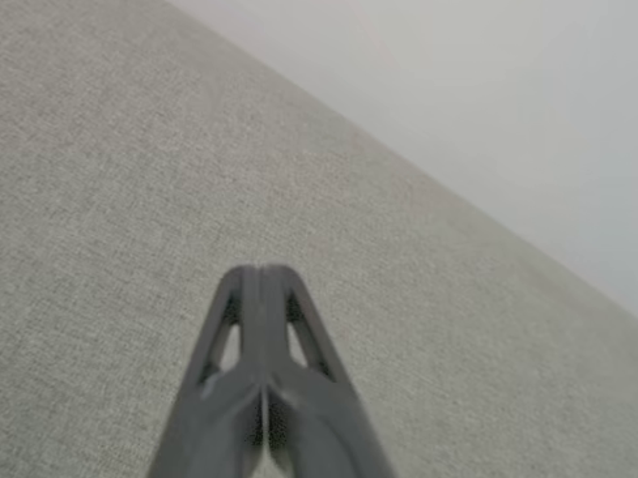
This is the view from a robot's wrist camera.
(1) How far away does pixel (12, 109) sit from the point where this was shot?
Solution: ~0.256 meters
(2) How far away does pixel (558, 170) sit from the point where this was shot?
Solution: ~0.711 meters
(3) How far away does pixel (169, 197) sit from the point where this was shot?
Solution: ~0.276 meters
